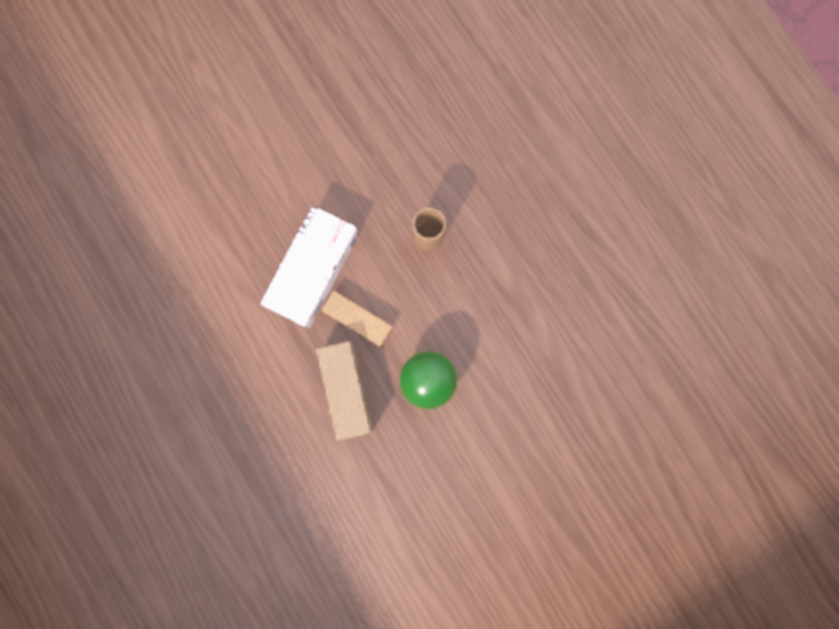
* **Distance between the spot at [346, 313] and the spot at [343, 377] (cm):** 6.8
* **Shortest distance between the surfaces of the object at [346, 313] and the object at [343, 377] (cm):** 1.2
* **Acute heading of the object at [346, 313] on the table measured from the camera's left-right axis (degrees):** 31
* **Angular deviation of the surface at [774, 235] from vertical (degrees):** 90
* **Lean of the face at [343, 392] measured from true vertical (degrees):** 90
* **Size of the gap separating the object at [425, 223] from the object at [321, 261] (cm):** 5.7
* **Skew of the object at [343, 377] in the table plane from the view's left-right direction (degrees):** 76
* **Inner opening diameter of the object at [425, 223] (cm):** 2.9
